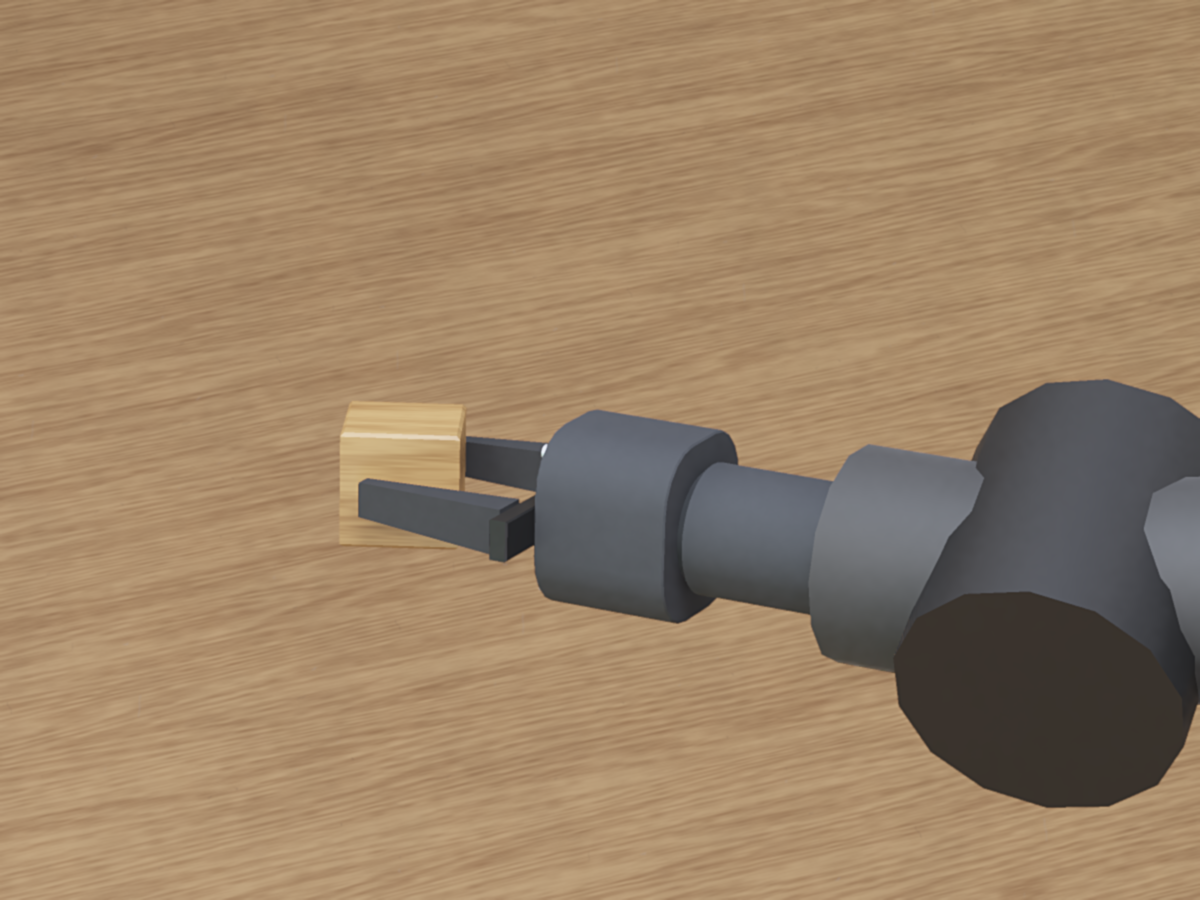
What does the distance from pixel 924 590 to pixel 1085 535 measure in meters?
0.051

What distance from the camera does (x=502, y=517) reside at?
50.96 inches

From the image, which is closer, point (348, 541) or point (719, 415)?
point (348, 541)

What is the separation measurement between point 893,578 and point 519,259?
1.691 metres

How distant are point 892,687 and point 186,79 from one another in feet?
2.325

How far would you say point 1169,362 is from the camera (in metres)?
2.908

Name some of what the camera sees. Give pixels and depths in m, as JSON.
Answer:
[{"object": "cube", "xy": [398, 457], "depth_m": 1.333}]

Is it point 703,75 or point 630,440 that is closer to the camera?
point 630,440

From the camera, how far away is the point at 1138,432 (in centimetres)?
125.0

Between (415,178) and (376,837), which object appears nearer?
(376,837)

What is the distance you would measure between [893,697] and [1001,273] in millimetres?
403

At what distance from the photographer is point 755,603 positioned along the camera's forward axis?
1297 millimetres

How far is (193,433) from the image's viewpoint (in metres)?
2.786

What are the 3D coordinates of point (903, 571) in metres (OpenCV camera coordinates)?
(0.087, 0.035, 1.249)

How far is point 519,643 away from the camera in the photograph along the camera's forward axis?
2.680 m

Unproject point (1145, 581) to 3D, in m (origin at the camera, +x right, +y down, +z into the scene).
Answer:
(0.151, 0.036, 1.215)

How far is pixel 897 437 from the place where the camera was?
111.65 inches

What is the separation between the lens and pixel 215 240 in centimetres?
291.7
